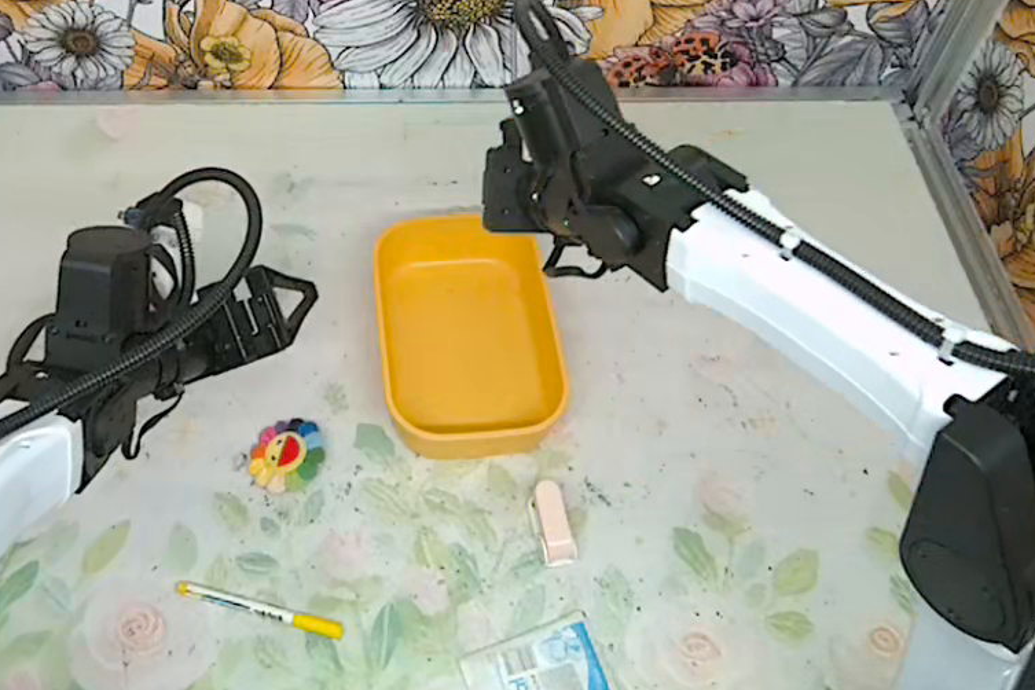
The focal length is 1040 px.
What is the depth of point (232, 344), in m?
0.775
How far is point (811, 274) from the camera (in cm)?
56.0
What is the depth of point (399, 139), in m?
1.214
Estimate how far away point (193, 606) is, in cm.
86.2
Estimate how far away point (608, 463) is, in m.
0.950
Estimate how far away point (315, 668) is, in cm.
83.5
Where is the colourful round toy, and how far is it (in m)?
(286, 457), 0.929 m
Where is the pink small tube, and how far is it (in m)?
(553, 521), 0.881 m
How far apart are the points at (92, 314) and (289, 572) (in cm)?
33.2
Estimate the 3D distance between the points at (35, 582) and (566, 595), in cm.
44.6
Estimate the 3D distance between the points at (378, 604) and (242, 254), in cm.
36.2
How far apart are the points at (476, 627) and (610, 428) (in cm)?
22.7
